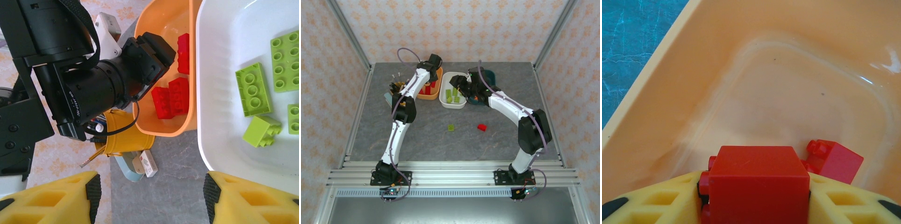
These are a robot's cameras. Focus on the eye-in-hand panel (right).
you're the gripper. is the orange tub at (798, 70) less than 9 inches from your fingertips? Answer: Yes.
